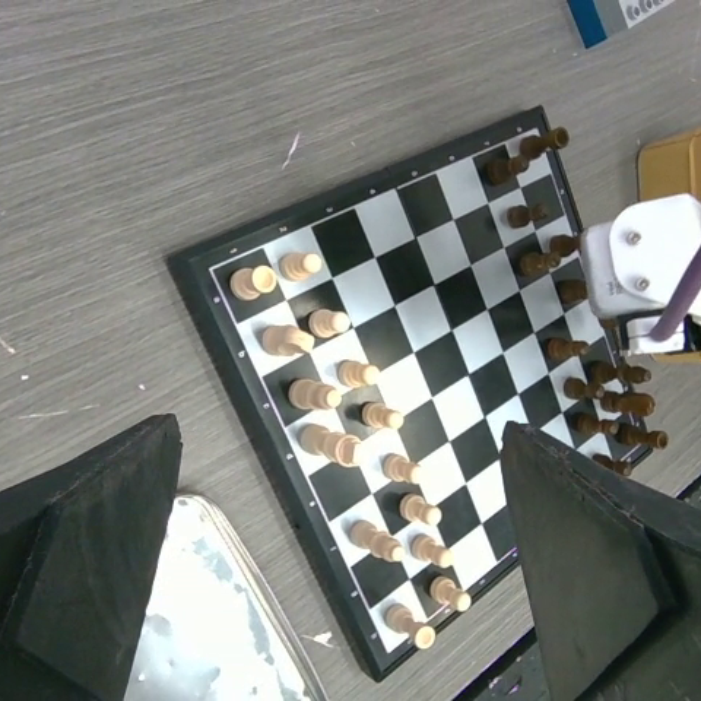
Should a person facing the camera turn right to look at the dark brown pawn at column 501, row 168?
no
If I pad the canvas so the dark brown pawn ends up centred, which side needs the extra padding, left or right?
right
